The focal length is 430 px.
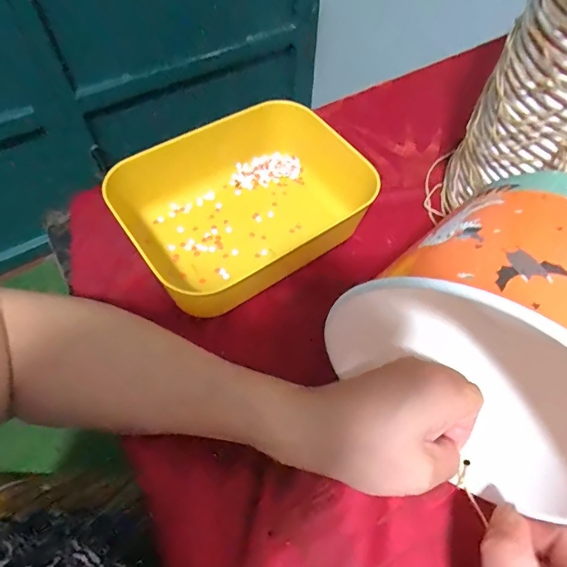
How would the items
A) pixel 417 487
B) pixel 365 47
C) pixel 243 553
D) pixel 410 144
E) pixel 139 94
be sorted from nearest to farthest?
pixel 417 487
pixel 243 553
pixel 139 94
pixel 410 144
pixel 365 47

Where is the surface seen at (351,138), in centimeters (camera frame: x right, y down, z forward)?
(6.9, -14.5, 43.1)

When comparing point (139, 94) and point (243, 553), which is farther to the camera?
point (139, 94)

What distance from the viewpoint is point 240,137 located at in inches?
15.45

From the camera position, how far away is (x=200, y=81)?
0.352 meters

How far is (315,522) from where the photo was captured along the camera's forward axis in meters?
0.265

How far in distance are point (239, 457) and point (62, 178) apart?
24.5 cm

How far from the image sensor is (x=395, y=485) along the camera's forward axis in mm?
224

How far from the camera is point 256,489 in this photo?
0.276 meters

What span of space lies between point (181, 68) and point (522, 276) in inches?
10.99

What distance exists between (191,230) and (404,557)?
0.933ft

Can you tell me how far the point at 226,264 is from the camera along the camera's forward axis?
0.361 m

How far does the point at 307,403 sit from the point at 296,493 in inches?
2.98

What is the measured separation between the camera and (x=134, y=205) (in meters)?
0.365

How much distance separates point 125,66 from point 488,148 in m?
0.270

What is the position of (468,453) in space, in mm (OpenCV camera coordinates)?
(120, 110, 278)

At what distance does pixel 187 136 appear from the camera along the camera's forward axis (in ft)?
1.178

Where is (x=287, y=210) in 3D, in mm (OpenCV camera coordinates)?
(4, -67, 393)

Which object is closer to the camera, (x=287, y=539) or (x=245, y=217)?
(x=287, y=539)

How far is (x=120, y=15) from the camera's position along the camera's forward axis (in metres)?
0.241

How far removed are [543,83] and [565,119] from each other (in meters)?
0.026

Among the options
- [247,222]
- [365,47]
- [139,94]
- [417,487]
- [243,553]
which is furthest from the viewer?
[365,47]
